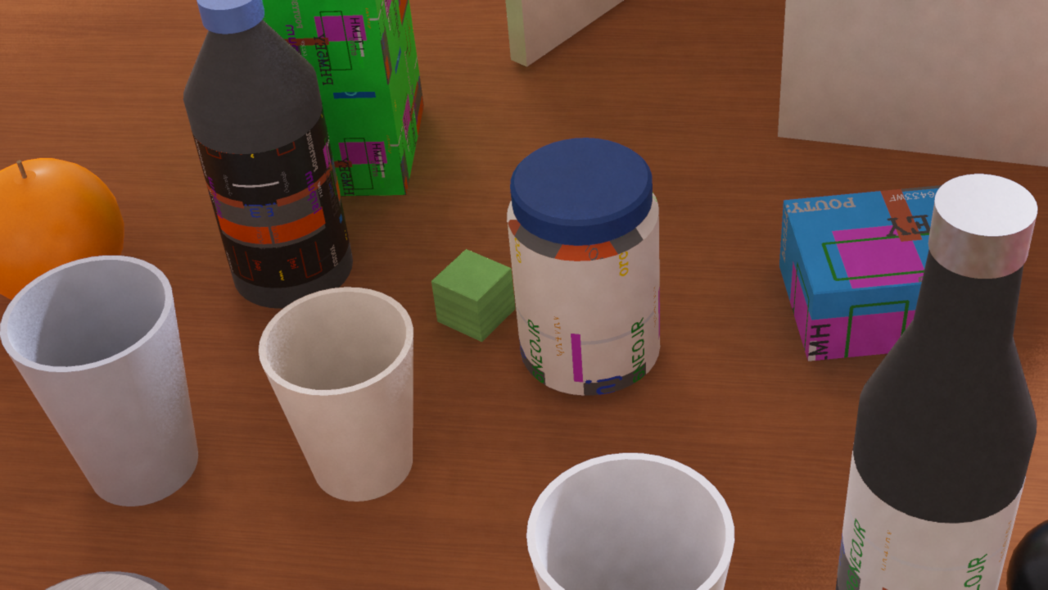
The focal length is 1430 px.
What's the distance from my viewpoint to the jar near 585,265?
Options: 64.2 cm | 30.8 cm | 44.5 cm | 92.6 cm
Answer: 64.2 cm
What's the distance from my viewpoint to the cup near 119,394?
Options: 24.1 cm | 38.5 cm | 61.5 cm
Answer: 61.5 cm
What's the distance from my viewpoint to the bottle near 266,158?
Options: 111.0 cm | 70.4 cm | 44.6 cm | 28.3 cm
Answer: 70.4 cm
What's the distance from my viewpoint to the surface at 33,351?
Options: 46.0 cm | 64.4 cm
Answer: 64.4 cm
What's the distance from my viewpoint to the surface at 600,557?
Options: 22.3 cm | 57.2 cm | 35.7 cm
Answer: 57.2 cm
